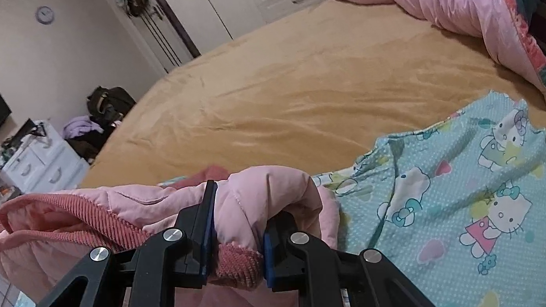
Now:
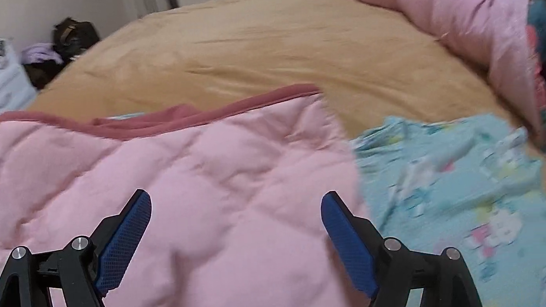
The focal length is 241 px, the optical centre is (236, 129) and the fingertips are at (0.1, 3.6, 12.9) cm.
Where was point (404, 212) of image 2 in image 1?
[393, 225]
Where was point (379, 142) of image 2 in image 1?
[370, 165]
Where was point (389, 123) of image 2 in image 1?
[377, 145]
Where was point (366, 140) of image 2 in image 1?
[359, 166]
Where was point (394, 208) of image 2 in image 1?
[384, 223]
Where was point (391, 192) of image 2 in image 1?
[382, 209]
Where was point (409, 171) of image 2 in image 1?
[398, 187]
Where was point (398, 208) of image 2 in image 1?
[387, 222]
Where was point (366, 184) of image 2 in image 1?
[361, 205]
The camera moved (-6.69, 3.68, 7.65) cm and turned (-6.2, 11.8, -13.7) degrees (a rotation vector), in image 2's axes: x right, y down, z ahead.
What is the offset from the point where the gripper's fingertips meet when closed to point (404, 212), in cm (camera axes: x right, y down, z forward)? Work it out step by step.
Match in image 1: (393, 225)
Lens distortion: too large to triangulate
Estimated depth ≈ 19.8 cm
Right of the camera ≈ 17.8 cm
Down from the camera ≈ 8.8 cm
From the fingertips = (right, down, depth) - fingertips = (17.8, 8.8, 19.8) - (0.1, 3.6, 12.9) = (17.7, 5.2, 6.9) cm
Would the fingertips close on that exact spot? no
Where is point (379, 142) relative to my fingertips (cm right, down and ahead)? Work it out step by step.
Match in image 1: (370, 165)
Lens distortion: significant, but it mostly cancels in the depth
Without the rotation = (370, 165) rotated by (6.2, -11.8, 13.7) degrees = (302, 159)
Parallax in x = 302 - 379 = -77 px
Pixels from centre = 302 - 236 = 66 px
Depth = (focal length * move right - pixels from centre * move ahead) / parallax = (241 * (-6.69) - 66 * 7.65) / (-77) = (-1612.29 - 504.9) / (-77) = -2117.19 / (-77) = 27.5 cm
Right of the camera ≈ 18.6 cm
Down from the camera ≈ 1.7 cm
From the fingertips = (right, down, depth) - fingertips = (18.6, 1.7, 27.5) - (0.1, 3.6, 12.9) = (18.5, -1.9, 14.6) cm
Would the fingertips close on that exact spot? no
